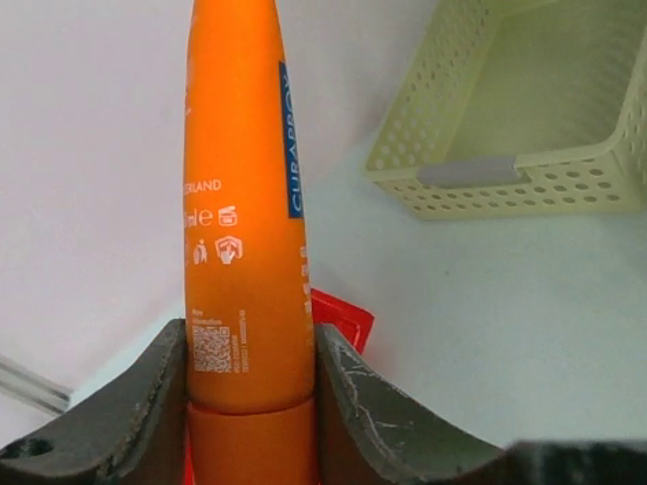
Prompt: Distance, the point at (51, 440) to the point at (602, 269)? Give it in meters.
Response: About 0.413 m, straight-line.

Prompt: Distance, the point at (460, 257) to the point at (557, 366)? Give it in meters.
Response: About 0.131 m, straight-line.

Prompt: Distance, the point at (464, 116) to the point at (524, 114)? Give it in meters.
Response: About 0.065 m, straight-line.

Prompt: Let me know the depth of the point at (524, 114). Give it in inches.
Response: Approximately 21.8 in.

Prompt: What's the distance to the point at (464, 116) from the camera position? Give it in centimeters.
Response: Its depth is about 60.3 cm.

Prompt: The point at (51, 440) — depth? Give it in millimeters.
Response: It's 73 mm away.

